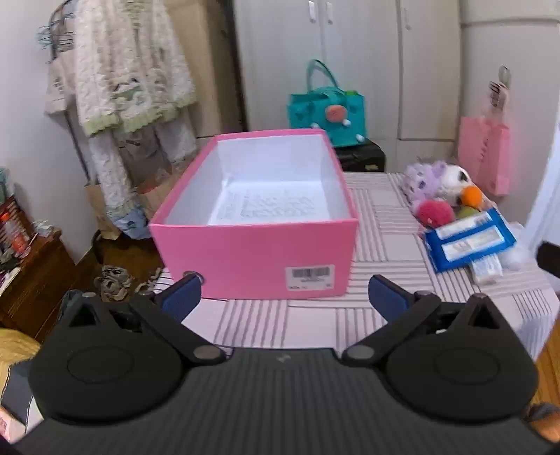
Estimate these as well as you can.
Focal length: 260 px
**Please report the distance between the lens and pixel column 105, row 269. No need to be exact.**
117 centimetres

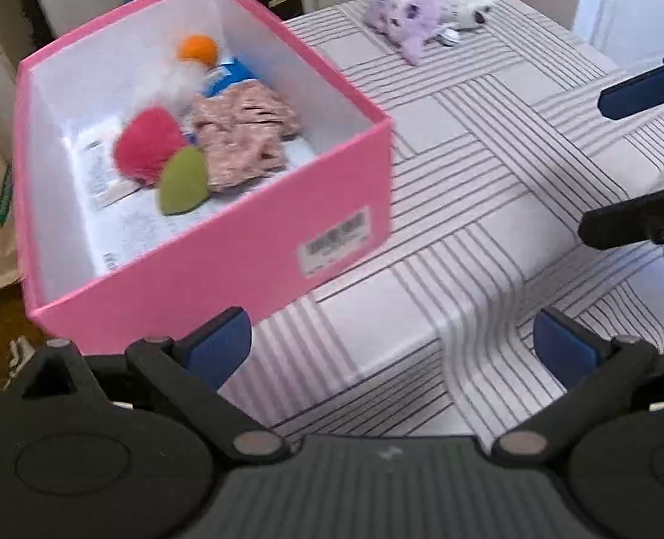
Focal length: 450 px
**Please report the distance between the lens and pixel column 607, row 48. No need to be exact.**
90 centimetres

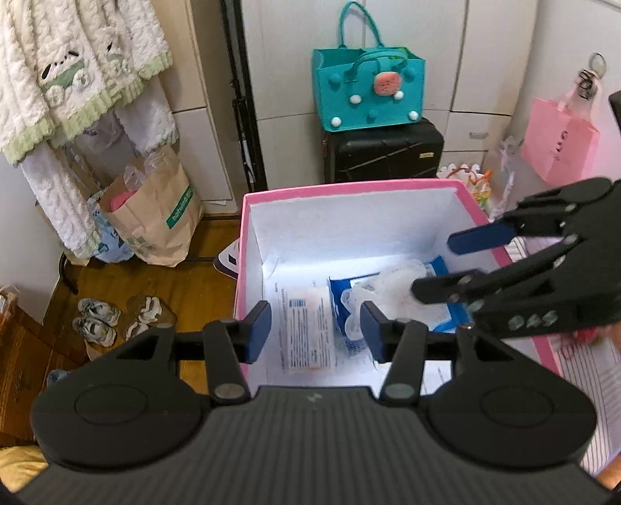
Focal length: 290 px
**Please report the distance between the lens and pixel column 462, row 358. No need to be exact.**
7 centimetres

